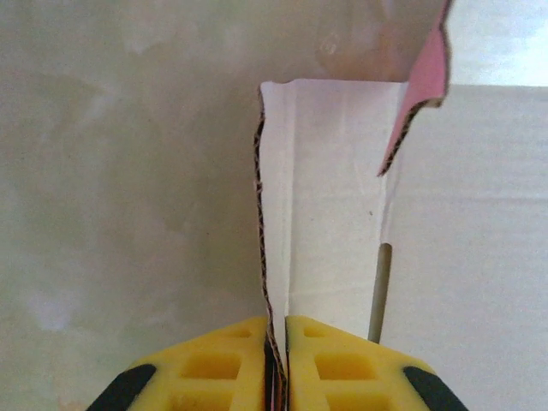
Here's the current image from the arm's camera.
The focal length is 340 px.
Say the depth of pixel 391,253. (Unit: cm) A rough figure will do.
about 10 centimetres

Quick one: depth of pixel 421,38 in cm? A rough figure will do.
about 9 centimetres

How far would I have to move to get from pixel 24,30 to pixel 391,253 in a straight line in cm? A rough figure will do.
about 12 centimetres

